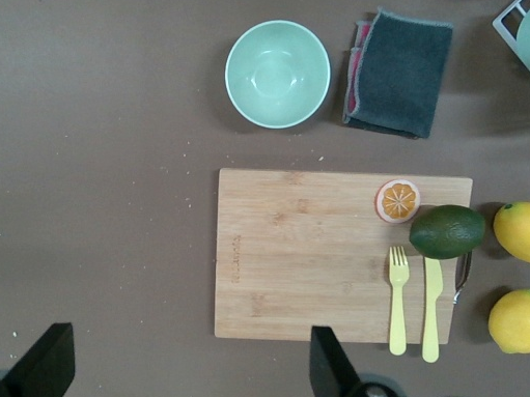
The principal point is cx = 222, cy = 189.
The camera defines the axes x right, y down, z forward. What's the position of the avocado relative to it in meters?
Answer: (0.263, 0.050, 0.468)
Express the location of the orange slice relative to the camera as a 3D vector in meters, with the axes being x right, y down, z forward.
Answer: (0.227, 0.010, 0.515)
